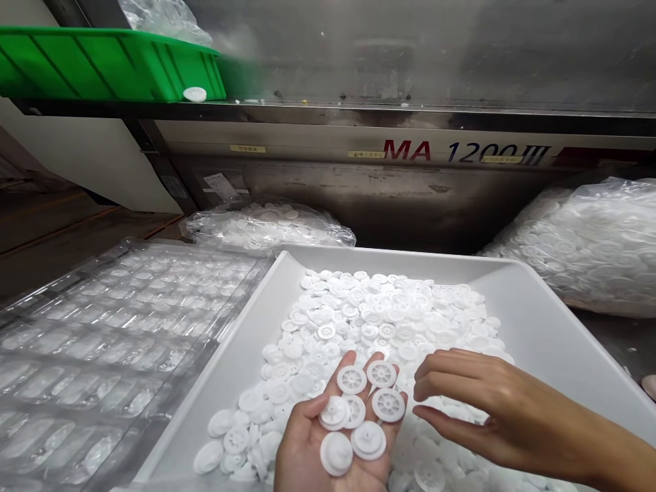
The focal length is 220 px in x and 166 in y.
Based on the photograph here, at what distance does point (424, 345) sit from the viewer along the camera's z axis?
31.4cm

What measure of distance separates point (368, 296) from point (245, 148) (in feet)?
1.53

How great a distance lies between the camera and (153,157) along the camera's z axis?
51.9 centimetres

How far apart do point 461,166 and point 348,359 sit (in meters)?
0.51

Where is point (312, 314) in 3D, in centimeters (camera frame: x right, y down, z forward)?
(-2.6, 15.6, 37.9)

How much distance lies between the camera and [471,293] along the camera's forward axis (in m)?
0.42

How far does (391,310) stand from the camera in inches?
14.12

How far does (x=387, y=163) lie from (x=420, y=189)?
0.363 feet

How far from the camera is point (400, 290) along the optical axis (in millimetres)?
418

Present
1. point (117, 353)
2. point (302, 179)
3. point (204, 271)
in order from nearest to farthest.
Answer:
1. point (117, 353)
2. point (204, 271)
3. point (302, 179)

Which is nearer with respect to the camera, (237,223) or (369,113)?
(237,223)

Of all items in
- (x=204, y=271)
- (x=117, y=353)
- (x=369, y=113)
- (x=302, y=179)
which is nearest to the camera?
(x=117, y=353)

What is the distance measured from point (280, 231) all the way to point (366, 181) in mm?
242

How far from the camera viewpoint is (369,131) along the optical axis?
17.02 inches

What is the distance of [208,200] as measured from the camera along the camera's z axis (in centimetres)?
58.3

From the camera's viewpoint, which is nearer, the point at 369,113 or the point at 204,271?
the point at 204,271

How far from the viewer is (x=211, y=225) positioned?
46.2 cm

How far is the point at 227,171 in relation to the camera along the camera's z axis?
51.5 centimetres

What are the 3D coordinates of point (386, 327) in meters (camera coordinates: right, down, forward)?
(0.095, 0.174, 0.347)

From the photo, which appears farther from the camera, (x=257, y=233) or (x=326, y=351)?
(x=257, y=233)

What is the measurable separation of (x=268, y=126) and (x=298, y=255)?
0.35 meters

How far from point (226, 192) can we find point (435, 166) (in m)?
0.48

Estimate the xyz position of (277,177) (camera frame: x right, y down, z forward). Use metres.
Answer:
(-0.113, -0.207, 0.508)
